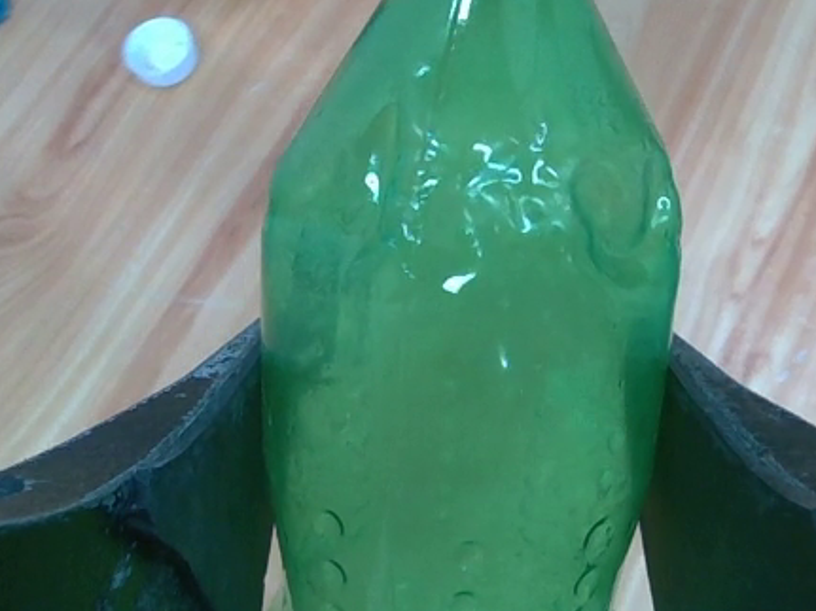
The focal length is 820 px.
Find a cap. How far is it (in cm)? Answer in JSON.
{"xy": [159, 46], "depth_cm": 36.5}
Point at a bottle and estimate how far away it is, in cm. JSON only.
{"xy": [472, 226], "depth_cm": 9.7}
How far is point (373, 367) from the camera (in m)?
0.100
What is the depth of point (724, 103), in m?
0.345
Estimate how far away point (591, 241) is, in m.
0.101
